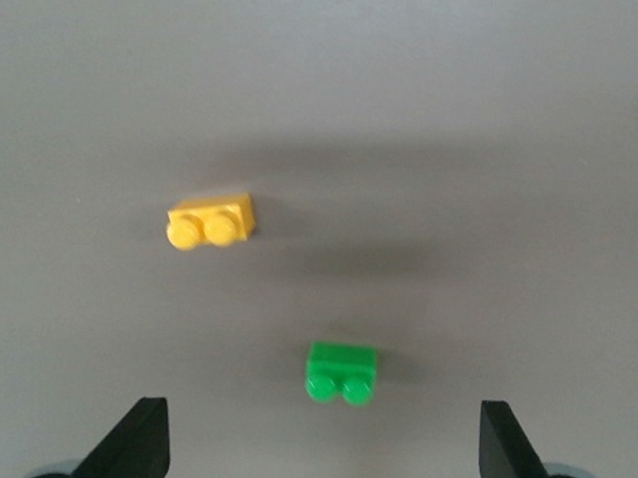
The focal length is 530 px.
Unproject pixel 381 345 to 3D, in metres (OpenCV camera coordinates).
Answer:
(0.062, 0.104, 0.523)

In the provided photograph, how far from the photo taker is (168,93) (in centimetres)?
45.7

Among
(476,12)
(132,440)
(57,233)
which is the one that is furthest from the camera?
(57,233)

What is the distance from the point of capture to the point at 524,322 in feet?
1.644

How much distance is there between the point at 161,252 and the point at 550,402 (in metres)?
0.414

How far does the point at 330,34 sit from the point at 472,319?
0.293 m

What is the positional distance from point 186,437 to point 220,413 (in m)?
0.051

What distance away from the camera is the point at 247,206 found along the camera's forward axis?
1.548 ft

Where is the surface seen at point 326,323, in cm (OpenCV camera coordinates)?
(0.8, 8.2, 52.0)

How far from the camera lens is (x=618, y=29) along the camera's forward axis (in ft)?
1.323

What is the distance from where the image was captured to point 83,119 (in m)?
0.471

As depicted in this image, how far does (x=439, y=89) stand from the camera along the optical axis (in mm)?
434

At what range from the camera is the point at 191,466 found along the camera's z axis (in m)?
0.599

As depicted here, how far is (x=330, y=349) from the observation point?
1.701 ft

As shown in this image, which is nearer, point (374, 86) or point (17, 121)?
point (374, 86)

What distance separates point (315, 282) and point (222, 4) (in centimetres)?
25.6

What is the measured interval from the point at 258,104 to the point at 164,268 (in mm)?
183

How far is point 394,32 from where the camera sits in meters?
0.422

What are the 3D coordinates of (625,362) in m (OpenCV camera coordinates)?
(0.304, 0.124, 0.507)

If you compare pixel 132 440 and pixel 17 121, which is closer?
pixel 132 440

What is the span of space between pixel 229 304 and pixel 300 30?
262 mm

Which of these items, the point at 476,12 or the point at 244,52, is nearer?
the point at 476,12

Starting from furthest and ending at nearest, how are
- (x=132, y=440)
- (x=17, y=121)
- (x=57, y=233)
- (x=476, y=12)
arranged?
(x=57, y=233) → (x=17, y=121) → (x=476, y=12) → (x=132, y=440)
